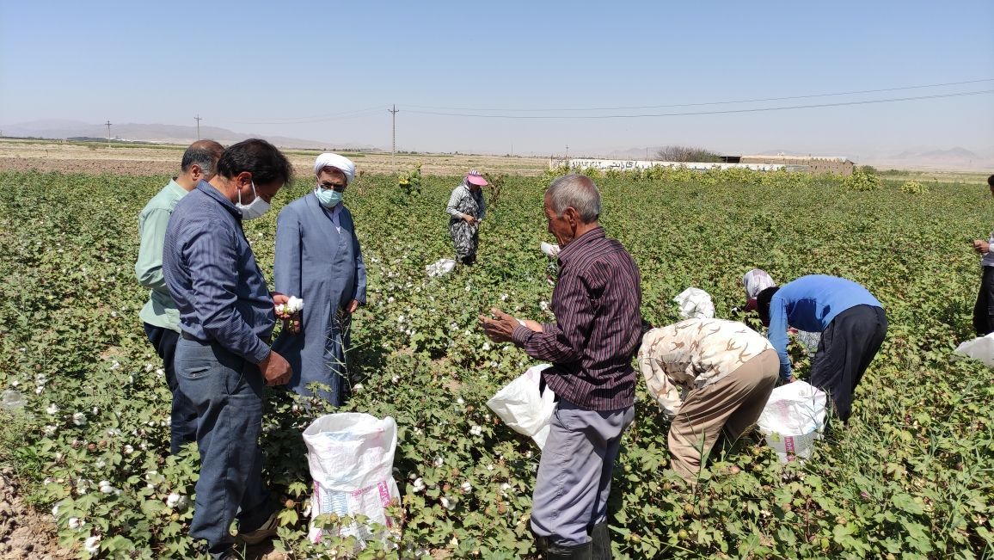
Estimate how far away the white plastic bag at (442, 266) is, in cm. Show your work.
Edge pixels: (427, 274), (455, 260)
True span ≈ 35.2 cm
Span in the image = √((455 − 427)² + (274 − 260)²) = 31 px
Focal length ≈ 570 px
Distance from the camera = focal length × true span ÷ span in the image = 570 × 35.2 ÷ 31 = 647.2 cm
